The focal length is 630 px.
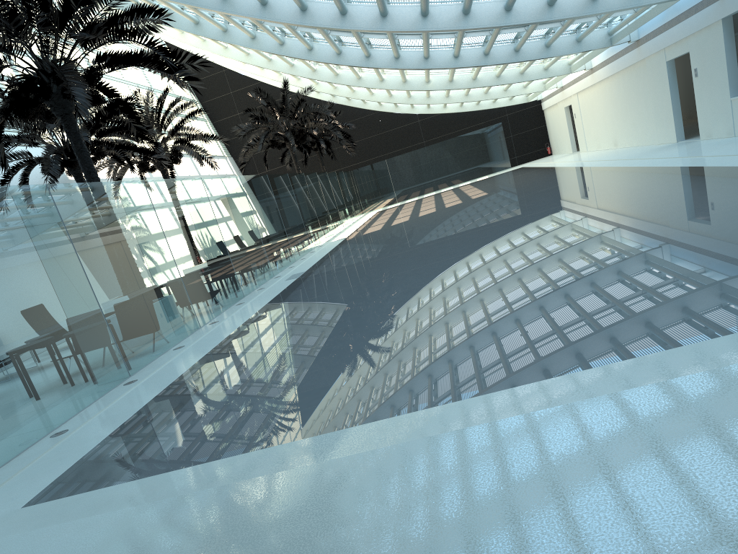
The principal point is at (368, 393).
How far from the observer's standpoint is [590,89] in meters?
26.5

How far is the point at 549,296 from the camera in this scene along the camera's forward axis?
6.19 m

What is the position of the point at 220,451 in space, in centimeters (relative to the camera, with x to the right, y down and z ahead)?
(-111, 43, 472)

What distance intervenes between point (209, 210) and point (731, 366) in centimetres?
1178

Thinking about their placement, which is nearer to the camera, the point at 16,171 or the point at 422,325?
the point at 422,325

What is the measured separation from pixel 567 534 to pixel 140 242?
9.20 m

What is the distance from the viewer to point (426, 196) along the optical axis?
122 ft

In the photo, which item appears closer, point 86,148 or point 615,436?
point 615,436

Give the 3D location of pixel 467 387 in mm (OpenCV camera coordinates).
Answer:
(695, -45, 4442)

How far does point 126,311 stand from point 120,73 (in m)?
25.9

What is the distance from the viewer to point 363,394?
5.01 metres

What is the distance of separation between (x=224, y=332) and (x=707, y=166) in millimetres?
9446

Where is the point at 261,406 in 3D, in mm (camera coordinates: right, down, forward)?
(-953, 110, 5555)

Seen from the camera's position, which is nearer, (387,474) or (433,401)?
(387,474)

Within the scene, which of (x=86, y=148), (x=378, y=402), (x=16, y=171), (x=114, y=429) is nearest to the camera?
(x=378, y=402)

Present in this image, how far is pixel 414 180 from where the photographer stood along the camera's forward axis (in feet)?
125

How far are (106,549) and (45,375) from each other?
418cm

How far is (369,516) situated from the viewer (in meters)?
3.04

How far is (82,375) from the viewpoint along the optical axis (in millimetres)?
7675

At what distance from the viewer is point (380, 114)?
126 ft

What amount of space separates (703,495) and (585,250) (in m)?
5.96

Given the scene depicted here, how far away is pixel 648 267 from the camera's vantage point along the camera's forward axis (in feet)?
19.9

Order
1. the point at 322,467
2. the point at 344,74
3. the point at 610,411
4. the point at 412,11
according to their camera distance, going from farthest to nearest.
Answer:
the point at 344,74, the point at 412,11, the point at 322,467, the point at 610,411
